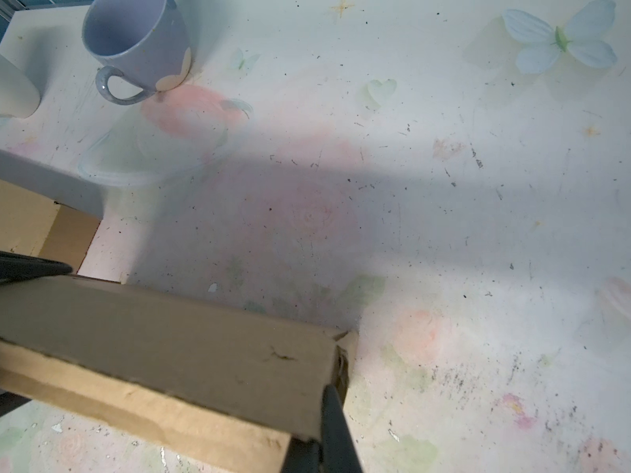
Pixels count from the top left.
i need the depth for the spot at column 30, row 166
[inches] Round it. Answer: 17 in
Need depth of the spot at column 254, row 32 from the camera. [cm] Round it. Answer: 39 cm
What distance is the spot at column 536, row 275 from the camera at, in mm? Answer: 241 mm
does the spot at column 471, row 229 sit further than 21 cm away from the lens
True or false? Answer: True
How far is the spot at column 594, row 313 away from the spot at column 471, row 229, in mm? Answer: 116 mm
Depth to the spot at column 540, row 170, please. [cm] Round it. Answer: 26 cm
